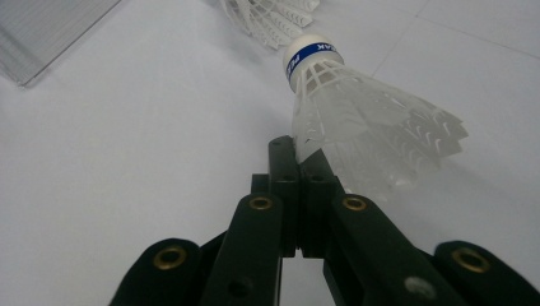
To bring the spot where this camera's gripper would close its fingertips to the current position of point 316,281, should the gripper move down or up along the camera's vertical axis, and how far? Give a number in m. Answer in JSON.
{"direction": "down", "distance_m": 0.057}

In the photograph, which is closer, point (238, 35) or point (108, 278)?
point (108, 278)

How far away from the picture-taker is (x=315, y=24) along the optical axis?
0.684 feet

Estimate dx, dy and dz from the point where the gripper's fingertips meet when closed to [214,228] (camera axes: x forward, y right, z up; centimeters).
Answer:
(4.9, -4.1, -3.6)

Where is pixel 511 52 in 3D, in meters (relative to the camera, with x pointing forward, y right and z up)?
(0.172, 0.152, 0.063)

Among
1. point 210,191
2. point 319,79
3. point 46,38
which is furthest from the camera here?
point 46,38

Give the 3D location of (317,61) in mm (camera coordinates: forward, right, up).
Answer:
(113, 20, 38)

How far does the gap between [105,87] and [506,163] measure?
0.909 ft

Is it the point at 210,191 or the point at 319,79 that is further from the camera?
the point at 210,191

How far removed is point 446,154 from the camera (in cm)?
14.7

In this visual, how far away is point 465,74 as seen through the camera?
0.17 metres

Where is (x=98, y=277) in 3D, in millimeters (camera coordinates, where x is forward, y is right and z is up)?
(162, -101, -73)

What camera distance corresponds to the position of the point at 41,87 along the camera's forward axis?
236 mm

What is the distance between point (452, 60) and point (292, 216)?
6.53 inches

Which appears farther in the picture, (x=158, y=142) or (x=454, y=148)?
(x=158, y=142)

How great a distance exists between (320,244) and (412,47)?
0.17 m

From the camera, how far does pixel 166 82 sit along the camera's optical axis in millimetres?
212

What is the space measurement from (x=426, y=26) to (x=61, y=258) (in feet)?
0.94

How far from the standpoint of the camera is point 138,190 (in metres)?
0.18

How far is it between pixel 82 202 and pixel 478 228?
236mm

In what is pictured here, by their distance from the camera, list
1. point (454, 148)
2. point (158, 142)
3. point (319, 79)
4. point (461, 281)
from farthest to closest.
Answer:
point (158, 142)
point (454, 148)
point (319, 79)
point (461, 281)

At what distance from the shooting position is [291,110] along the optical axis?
0.601ft

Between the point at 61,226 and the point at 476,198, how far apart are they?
0.818ft

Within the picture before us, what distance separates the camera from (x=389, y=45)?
19.0cm

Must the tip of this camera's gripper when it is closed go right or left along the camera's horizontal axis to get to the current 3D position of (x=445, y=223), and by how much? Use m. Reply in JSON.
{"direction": "right", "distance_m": 0.082}

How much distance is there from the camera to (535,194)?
140 millimetres

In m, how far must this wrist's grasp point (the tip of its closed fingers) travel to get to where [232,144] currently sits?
0.08
